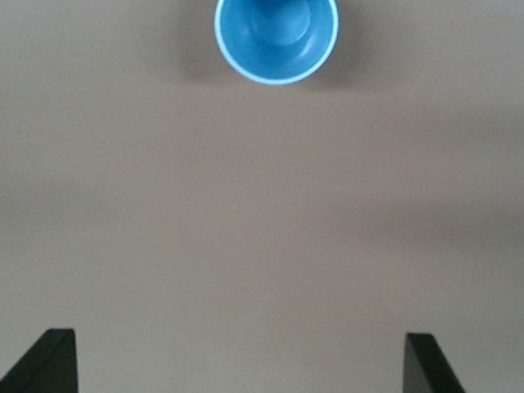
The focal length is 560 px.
Prompt: Tell me how far the end effector's fingertips are from the cup @ 277,22. (Unit: millimeters) Answer in JSON.
Response: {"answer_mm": 330}

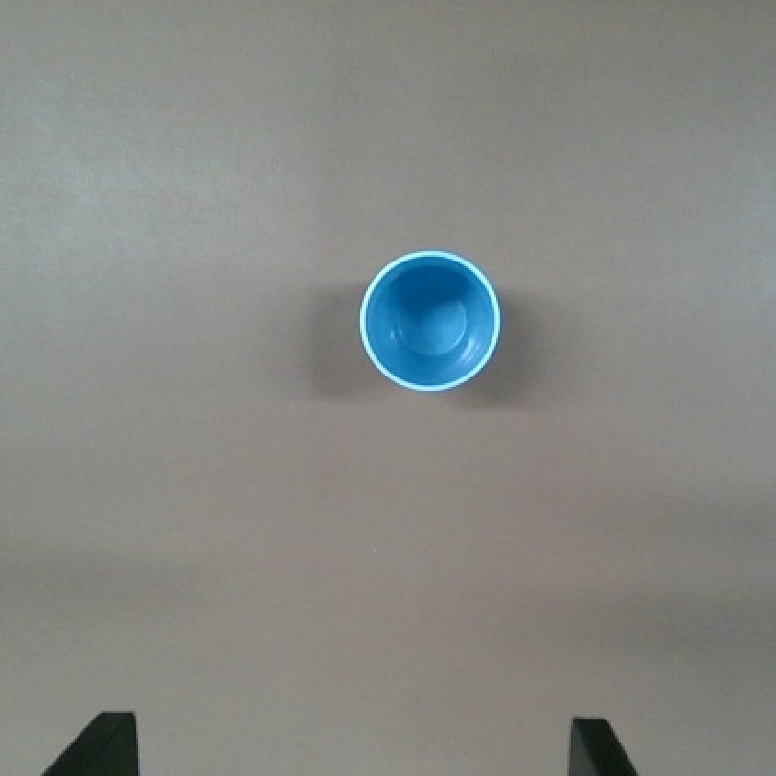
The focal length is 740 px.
Prompt: Tell me how far the end effector's fingertips are from the cup @ 430,324. (Unit: millimeters) Answer in JSON.
Response: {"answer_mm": 385}

